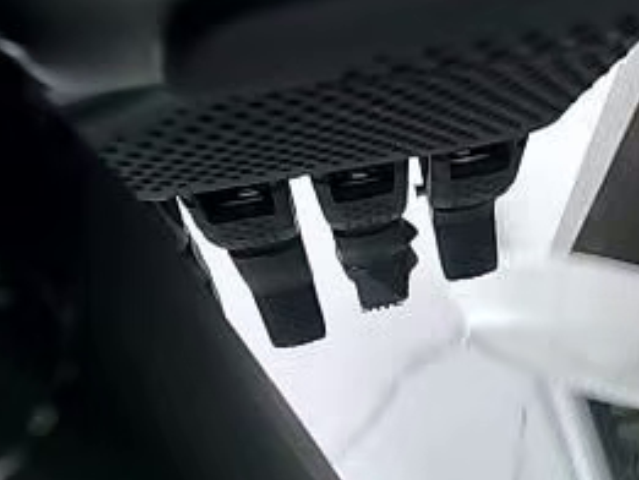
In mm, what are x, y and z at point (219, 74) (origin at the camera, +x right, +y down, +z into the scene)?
(-7, -13, 63)

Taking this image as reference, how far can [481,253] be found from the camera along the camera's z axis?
0.165 meters

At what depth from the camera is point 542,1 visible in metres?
0.060

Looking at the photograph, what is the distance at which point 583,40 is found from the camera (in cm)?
6.7

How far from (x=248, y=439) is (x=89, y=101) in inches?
1.15

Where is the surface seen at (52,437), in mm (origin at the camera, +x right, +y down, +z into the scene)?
(-16, 12, 48)

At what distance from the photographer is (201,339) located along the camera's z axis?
5.8cm

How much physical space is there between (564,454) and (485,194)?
65.8 centimetres

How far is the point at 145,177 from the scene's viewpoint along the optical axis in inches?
3.28

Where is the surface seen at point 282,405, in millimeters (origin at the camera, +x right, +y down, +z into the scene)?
(-3, 15, 66)

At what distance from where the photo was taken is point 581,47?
0.068m

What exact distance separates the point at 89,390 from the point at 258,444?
1.5cm

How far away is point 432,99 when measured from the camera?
0.074m

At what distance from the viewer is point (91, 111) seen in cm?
6.7

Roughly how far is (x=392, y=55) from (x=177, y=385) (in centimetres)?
3.2

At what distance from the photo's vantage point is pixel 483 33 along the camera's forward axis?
0.063 meters
